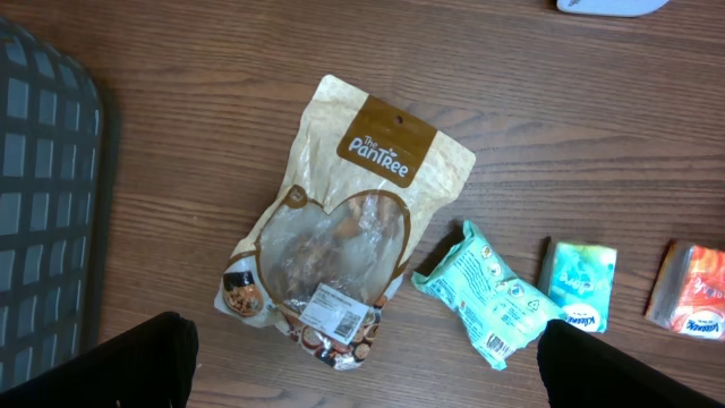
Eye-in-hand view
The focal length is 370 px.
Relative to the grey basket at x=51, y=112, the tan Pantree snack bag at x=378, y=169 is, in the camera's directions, 22.6 cm to the right, 3.4 cm down and 5.6 cm forward.
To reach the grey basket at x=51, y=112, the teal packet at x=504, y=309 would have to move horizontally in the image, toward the left.
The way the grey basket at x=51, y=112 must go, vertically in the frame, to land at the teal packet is down.
